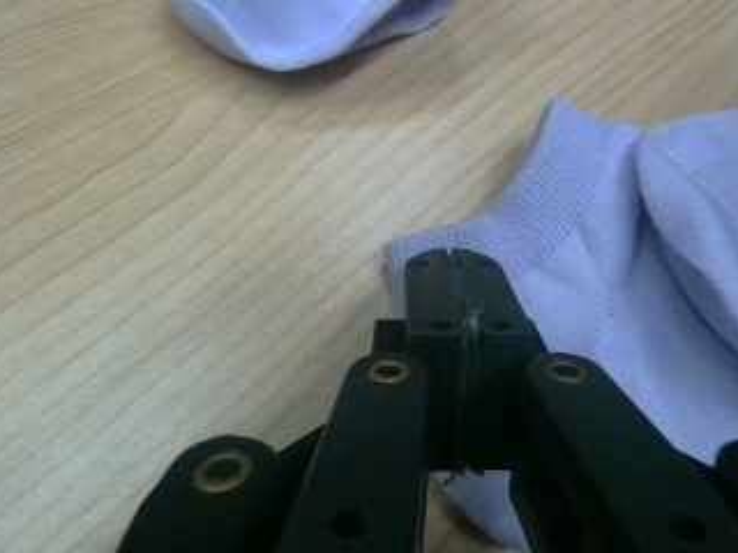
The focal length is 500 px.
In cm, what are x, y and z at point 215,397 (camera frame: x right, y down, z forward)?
(-3.2, 2.5, 10.6)

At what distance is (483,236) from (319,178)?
0.048 metres

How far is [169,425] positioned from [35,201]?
0.067 m

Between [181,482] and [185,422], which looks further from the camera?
[185,422]

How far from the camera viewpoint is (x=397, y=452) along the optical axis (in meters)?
0.056

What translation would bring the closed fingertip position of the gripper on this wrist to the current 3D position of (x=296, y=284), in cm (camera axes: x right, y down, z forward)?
(-3.4, -0.5, 0.5)

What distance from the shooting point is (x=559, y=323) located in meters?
0.095

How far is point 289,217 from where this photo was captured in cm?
12.4

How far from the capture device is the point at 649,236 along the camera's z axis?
106 mm

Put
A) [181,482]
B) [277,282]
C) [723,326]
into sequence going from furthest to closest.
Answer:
[277,282], [723,326], [181,482]

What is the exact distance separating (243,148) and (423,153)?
0.047 meters

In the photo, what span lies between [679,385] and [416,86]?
0.334 ft

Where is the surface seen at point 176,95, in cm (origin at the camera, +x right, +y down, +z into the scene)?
(-5.3, -5.0, 14.0)

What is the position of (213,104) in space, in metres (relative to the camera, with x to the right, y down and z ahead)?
(-0.042, -0.047, 0.139)

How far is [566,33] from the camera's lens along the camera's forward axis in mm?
153

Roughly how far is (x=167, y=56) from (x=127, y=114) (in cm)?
2.3

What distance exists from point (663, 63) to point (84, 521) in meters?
0.190

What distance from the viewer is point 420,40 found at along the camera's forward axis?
0.151 metres

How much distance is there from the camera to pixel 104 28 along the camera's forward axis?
15.1 centimetres

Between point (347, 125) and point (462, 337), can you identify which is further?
point (347, 125)

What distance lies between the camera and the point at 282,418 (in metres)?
0.104

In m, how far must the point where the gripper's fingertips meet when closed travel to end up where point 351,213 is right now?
0.034

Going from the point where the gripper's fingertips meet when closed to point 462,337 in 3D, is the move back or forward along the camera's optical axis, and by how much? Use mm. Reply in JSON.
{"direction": "back", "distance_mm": 37}

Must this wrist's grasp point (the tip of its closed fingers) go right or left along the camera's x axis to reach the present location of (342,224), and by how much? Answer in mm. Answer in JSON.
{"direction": "left", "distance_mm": 24}

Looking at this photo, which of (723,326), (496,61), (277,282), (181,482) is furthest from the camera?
(496,61)

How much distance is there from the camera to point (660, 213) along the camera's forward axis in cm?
10.1

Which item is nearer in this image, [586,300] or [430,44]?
[586,300]
